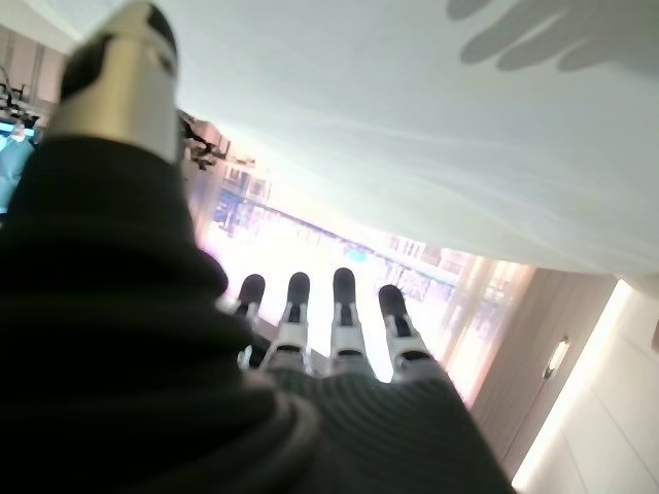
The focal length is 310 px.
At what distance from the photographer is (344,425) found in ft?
0.197

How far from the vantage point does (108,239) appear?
48mm

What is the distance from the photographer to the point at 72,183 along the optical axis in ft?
0.172

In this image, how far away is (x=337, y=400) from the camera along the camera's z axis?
65 millimetres

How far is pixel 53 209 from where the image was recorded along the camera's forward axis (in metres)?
0.051

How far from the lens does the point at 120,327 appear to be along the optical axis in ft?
0.153

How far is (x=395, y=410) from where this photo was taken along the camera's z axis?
2.52 inches
